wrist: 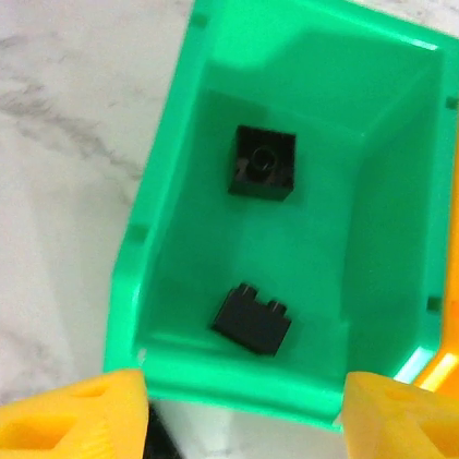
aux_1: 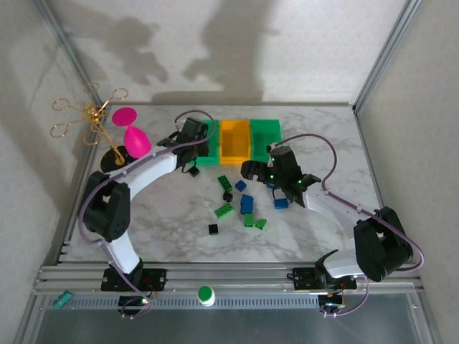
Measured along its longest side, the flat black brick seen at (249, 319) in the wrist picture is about 32mm.
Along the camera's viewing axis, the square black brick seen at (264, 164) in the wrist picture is 224mm out.
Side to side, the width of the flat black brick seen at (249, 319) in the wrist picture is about 22mm.
